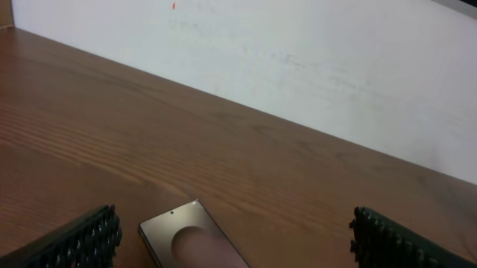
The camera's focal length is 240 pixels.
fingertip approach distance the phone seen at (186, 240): 109 mm.
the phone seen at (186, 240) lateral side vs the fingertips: Left.
